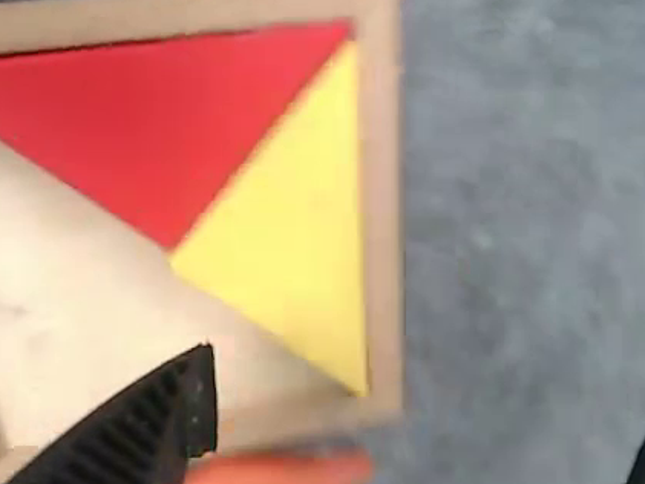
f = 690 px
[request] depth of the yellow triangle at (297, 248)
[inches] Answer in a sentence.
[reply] It's 7.3 in away.
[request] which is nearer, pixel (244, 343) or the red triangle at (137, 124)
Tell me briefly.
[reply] the red triangle at (137, 124)
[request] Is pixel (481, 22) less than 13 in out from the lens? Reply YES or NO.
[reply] YES
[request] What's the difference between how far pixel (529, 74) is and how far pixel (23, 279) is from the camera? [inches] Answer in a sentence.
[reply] Depth difference is 1.4 in.
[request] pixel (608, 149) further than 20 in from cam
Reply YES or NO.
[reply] NO
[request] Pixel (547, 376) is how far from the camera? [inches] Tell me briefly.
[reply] Roughly 9.4 in from the viewpoint.
